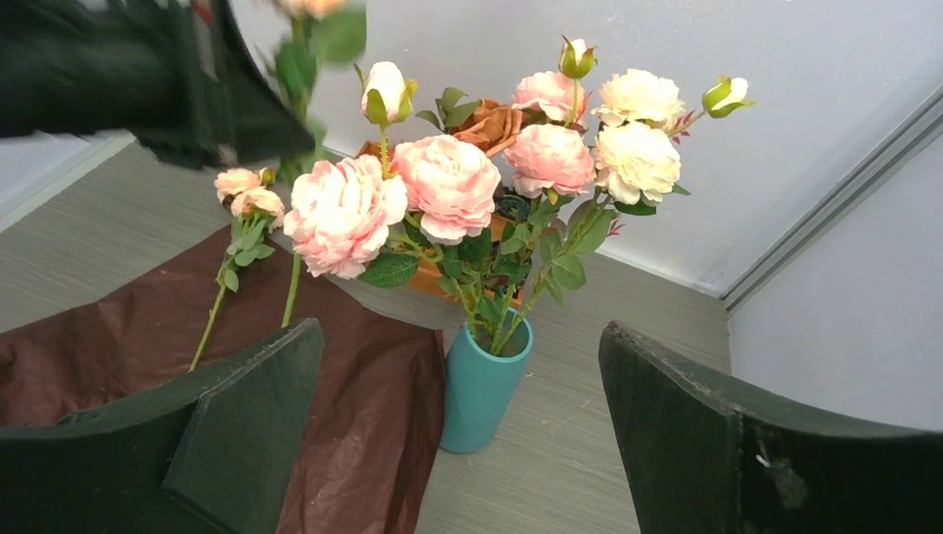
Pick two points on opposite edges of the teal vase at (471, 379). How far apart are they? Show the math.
Real size: about 7.6 cm
Edge pixels: (446, 371), (512, 394)
Apparent size = sqrt((512 - 446)^2 + (394 - 371)^2) = 70 px
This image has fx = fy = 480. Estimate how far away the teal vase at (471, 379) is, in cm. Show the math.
Distance = focal length * real size / apparent size = 480 * 7.6 / 70 = 52.1 cm
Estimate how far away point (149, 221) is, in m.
0.732
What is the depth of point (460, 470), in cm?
59.9
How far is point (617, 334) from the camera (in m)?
0.133
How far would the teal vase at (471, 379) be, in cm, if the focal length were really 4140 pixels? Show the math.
Distance = focal length * real size / apparent size = 4140 * 7.6 / 70 = 449.5 cm
